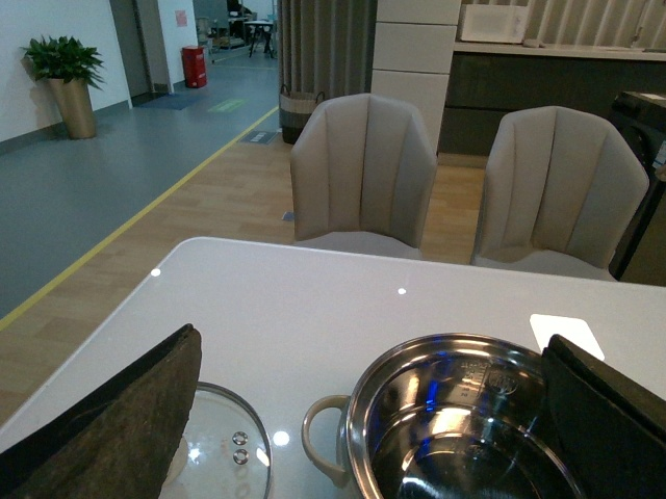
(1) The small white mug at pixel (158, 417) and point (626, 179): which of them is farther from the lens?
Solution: Not in the image
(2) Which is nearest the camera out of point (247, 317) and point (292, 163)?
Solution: point (247, 317)
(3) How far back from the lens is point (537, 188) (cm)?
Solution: 134.5
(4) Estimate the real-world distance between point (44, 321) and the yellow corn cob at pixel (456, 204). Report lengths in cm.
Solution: No yellow corn cob in view
